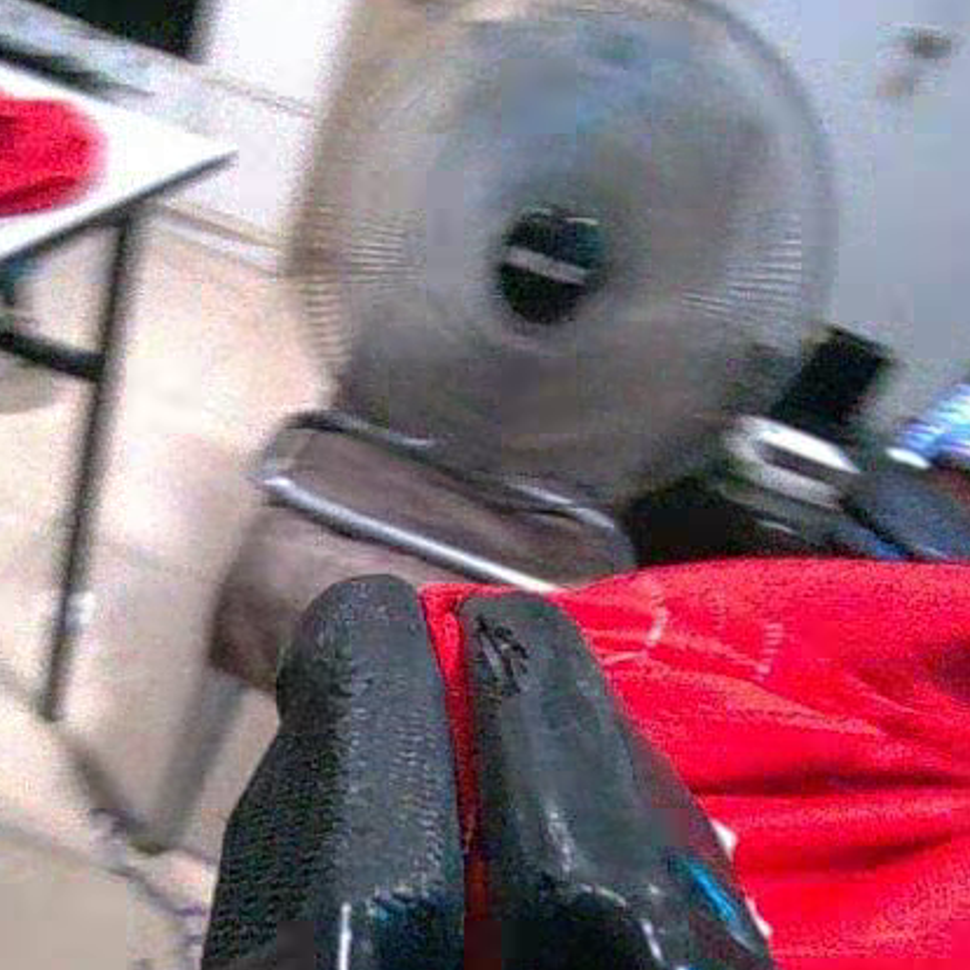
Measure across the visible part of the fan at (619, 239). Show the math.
Real size ~ 48.2 cm
Edges: (322, 165), (826, 291)
Apparent size = sqrt((826 - 322)**2 + (291 - 165)**2) = 520 px
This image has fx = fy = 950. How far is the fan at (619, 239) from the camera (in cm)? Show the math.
Depth = focal length * real size / apparent size = 950 * 48.2 / 520 = 88.1 cm
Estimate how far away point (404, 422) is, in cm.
107.9
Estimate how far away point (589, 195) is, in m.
0.837
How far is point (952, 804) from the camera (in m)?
0.103
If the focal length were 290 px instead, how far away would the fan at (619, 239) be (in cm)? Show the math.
Depth = focal length * real size / apparent size = 290 * 48.2 / 520 = 26.9 cm
